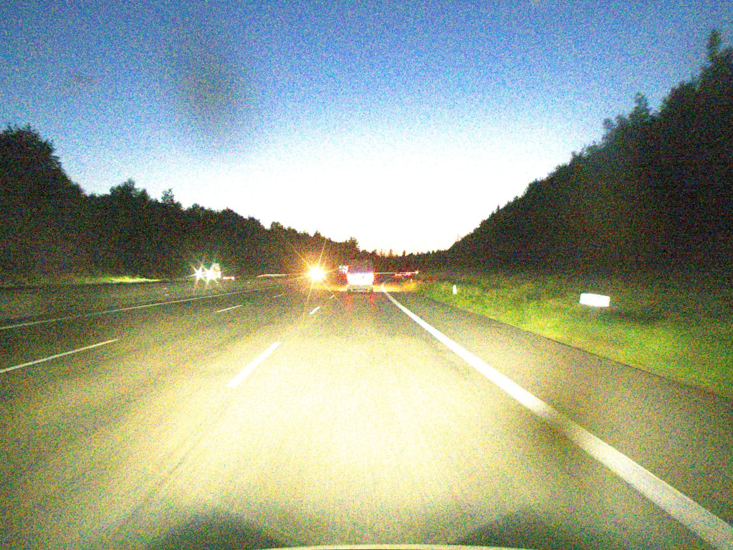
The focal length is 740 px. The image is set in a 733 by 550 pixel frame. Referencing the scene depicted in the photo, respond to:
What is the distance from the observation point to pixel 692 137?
3862 centimetres

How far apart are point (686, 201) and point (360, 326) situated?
18248mm

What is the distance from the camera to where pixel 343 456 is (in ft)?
20.9

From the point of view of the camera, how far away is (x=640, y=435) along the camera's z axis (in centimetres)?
737

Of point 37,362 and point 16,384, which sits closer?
point 16,384

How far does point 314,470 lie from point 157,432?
2104mm

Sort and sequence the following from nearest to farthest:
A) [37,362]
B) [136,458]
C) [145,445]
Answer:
[136,458]
[145,445]
[37,362]

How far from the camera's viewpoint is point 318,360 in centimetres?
1356

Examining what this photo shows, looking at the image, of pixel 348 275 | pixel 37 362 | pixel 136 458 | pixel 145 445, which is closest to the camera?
pixel 136 458

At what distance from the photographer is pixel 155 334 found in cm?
1822

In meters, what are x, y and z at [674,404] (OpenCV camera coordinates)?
(3.82, 1.53, 9.19)

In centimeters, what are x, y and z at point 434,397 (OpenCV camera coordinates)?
(86, 149, 948)

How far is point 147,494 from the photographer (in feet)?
17.2

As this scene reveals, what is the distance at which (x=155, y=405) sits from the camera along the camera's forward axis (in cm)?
864

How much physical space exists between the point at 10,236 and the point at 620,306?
61.2 metres

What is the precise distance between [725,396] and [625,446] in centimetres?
395

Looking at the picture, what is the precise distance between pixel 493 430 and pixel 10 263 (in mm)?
70779

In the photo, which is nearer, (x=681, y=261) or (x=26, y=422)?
(x=26, y=422)

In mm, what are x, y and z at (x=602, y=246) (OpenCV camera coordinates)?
(11428, -1314, 35778)

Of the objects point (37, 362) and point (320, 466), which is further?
point (37, 362)

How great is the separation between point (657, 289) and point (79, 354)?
55.8 feet

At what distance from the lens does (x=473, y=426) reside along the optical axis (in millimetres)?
7780

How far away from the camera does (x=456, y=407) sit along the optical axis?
8.79 meters
